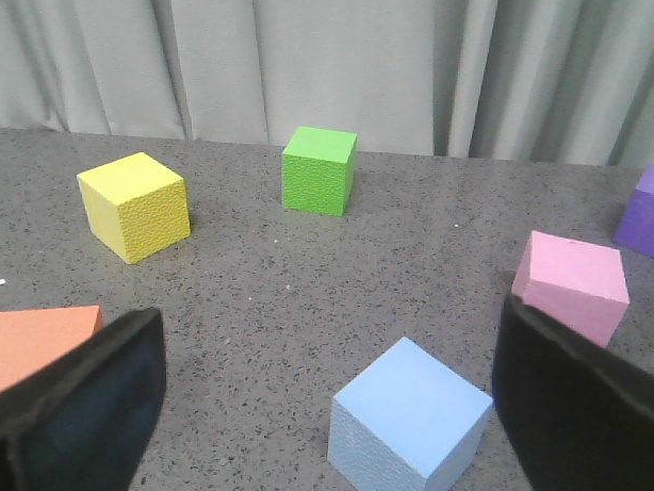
I'd like the distance from the camera to the yellow cube at (134, 206). (Unit: cm) Tell me briefly.
40.9 cm from the camera.
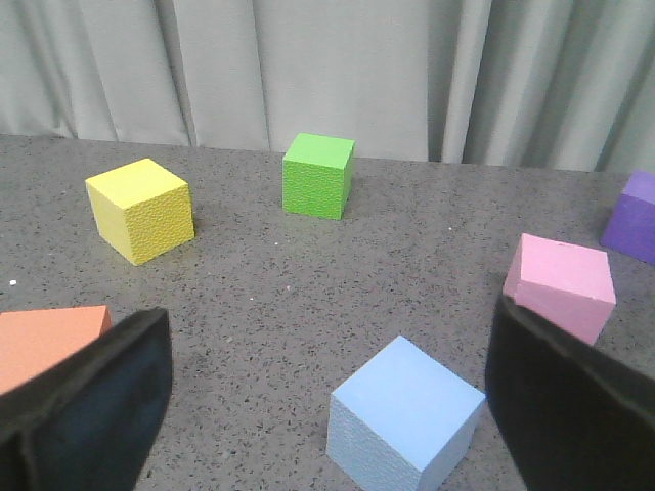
I'd like the distance from the camera to point (379, 229). (Unit: cm) Tell me briefly.
49.6 cm from the camera.
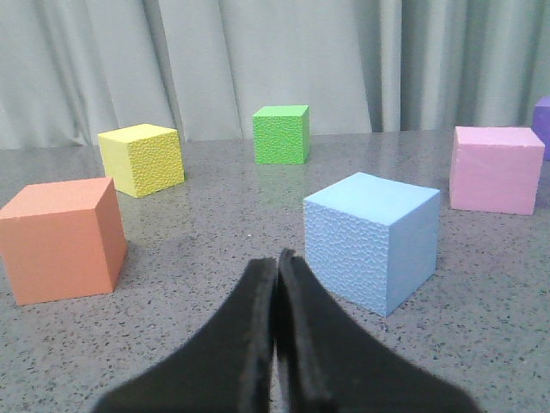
I'd like the distance from the camera to point (346, 165). (Unit: cm) Tell me briefly.
49.9 cm from the camera.
